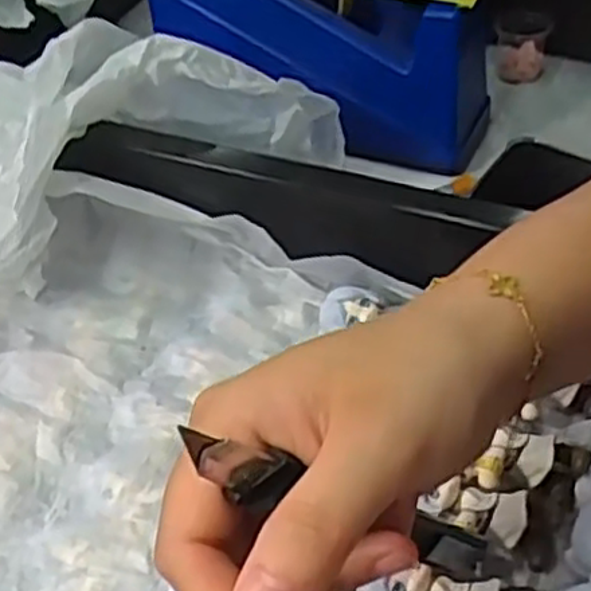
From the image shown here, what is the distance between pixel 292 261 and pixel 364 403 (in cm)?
22.6

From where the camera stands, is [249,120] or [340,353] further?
[249,120]

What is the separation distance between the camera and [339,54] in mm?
505

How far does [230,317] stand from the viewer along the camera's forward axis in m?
0.414

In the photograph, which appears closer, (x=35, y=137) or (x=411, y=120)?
(x=35, y=137)

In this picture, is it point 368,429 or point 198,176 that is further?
point 198,176

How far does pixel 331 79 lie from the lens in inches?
20.36

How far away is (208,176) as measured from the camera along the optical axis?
41.1cm

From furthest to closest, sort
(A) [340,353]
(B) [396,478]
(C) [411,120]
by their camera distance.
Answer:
(C) [411,120] → (A) [340,353] → (B) [396,478]

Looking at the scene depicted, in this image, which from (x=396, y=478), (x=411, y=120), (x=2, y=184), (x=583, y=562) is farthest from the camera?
(x=411, y=120)

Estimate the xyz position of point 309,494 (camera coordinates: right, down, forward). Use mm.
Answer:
(3, 43, 186)

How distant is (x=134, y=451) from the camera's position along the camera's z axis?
1.220ft

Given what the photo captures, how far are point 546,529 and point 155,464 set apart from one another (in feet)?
0.523

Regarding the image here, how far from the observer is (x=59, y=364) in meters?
0.405

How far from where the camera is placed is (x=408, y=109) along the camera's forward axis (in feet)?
1.665

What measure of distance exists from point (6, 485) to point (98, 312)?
0.336ft

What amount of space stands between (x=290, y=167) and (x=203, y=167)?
42 millimetres

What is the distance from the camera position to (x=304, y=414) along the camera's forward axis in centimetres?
20.7

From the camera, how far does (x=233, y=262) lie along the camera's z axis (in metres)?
0.435

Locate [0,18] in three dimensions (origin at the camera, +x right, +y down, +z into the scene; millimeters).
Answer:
(-174, -163, 520)

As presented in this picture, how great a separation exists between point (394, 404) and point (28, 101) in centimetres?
27.1

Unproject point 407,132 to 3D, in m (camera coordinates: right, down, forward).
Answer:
(0.065, -0.095, 0.515)

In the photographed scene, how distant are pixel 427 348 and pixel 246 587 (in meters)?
0.070
